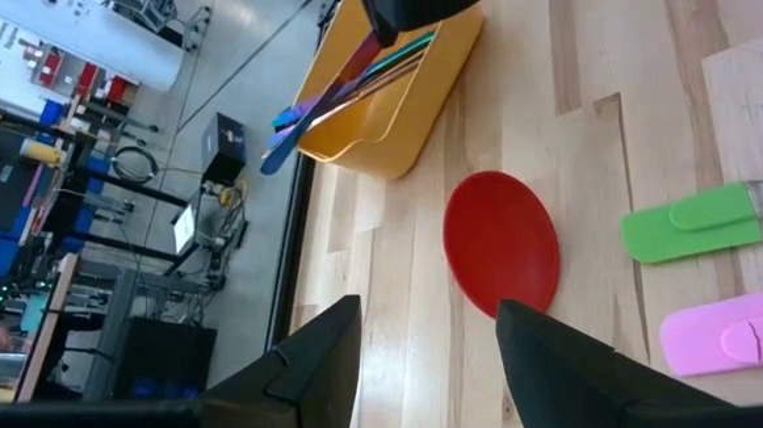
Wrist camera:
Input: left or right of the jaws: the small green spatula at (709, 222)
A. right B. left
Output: A.
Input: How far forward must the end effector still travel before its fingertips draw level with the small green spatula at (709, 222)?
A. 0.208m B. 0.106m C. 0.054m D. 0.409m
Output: B.
